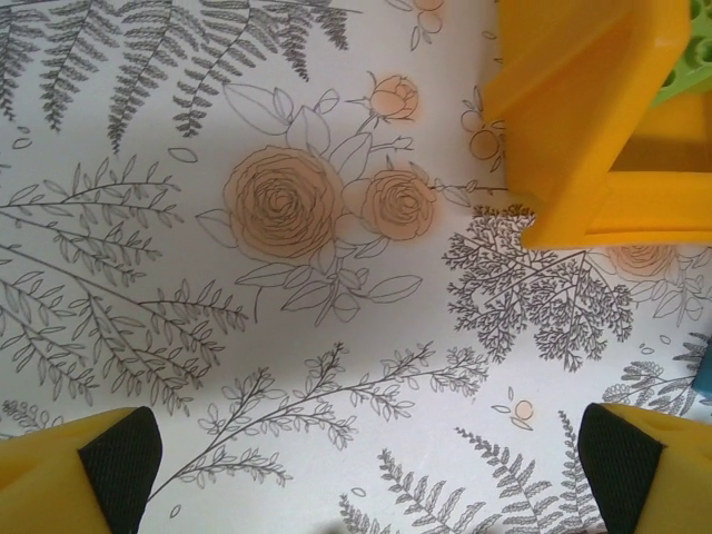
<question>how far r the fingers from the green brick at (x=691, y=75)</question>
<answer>0.17 m</answer>
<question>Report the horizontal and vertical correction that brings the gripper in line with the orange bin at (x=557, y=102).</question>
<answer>Right by 0.06 m and up by 0.06 m</answer>
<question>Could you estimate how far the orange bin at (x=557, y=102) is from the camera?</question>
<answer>0.13 m</answer>
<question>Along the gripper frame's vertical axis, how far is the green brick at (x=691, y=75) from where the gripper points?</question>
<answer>Up by 0.07 m</answer>
